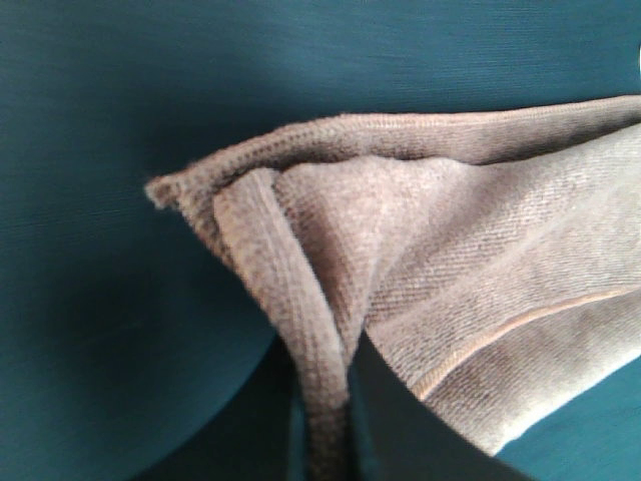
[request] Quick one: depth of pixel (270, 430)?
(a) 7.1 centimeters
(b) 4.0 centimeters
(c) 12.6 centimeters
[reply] a
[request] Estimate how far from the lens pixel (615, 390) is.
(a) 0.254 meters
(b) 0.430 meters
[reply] a
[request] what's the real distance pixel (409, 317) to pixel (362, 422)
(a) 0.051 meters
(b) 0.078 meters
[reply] b
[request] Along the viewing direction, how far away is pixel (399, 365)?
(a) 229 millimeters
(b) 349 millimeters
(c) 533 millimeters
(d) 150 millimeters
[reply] d
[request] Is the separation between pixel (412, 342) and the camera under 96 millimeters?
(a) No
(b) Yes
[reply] a
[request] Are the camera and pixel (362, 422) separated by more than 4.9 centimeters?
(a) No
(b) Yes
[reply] b
